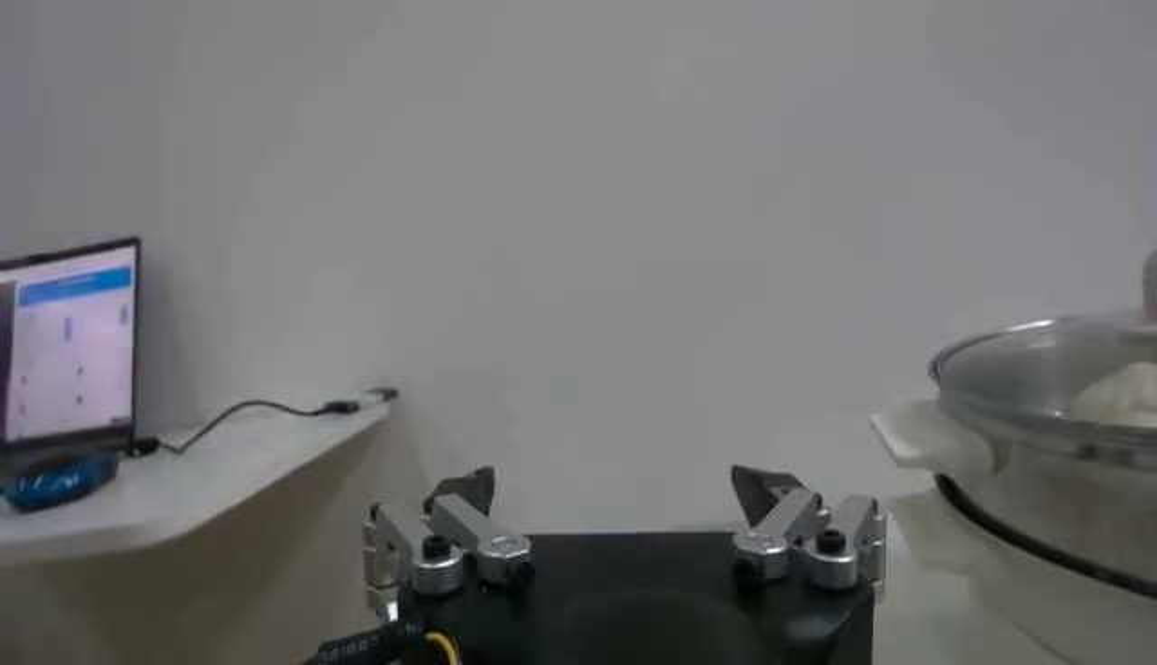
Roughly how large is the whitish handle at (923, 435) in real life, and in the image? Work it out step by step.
Actual span ~ 6.5 cm
Opposite edges: (873, 425), (991, 449)
Span in pixels = sqrt((991 - 873)**2 + (449 - 425)**2) = 120 px
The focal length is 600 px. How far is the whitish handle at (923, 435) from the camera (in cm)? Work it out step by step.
Distance from the camera = focal length * actual span / span in pixels = 600 * 6.5 / 120 = 32.5 cm
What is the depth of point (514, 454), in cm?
72.8
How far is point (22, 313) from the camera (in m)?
0.735
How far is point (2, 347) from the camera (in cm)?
73.0
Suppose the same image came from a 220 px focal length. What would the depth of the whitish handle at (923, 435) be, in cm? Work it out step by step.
Distance from the camera = focal length * actual span / span in pixels = 220 * 6.5 / 120 = 11.9 cm
